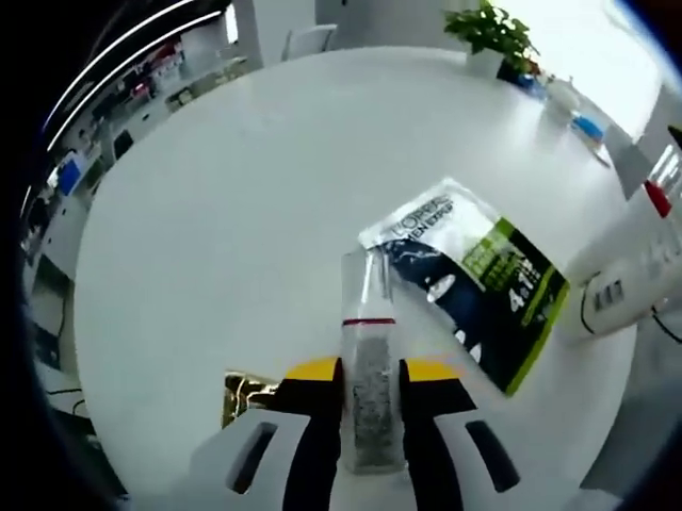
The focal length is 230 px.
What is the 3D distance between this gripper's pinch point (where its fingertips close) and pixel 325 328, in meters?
0.024

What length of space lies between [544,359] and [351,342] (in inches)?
5.73

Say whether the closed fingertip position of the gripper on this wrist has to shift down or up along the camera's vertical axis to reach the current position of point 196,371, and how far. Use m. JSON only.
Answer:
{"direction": "down", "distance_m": 0.027}

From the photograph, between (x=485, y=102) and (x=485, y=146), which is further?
(x=485, y=102)

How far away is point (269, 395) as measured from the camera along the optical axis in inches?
4.34

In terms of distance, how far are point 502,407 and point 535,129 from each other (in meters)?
0.509

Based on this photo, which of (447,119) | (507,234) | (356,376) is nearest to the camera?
(356,376)

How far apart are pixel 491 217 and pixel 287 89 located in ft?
1.476

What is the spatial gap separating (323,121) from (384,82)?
0.230 metres

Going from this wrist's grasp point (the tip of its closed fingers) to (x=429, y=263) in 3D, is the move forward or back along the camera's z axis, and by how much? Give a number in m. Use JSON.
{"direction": "forward", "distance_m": 0.026}

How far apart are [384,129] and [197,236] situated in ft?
0.789

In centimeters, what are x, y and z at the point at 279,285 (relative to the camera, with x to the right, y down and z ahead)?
(-5.7, 1.6, 14.7)

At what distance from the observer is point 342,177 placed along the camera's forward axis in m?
0.198

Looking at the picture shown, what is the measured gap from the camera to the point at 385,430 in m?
0.082

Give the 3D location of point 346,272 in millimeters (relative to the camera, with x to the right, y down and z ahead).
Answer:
(-10, 7, 151)

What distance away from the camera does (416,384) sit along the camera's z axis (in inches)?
3.01

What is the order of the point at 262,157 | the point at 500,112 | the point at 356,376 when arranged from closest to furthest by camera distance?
the point at 356,376 < the point at 262,157 < the point at 500,112

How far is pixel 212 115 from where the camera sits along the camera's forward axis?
1.054ft

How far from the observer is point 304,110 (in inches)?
11.06

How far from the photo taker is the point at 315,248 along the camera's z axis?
161 mm

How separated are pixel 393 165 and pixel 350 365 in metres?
0.183

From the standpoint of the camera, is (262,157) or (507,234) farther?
(262,157)

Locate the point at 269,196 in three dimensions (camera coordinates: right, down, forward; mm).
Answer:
(-85, -60, 188)

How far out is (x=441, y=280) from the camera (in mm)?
144

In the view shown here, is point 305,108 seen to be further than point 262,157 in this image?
Yes

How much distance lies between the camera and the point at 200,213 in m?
0.182

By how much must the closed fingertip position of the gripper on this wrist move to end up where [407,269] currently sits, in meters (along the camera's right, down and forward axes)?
(0.033, -0.045, 0.024)
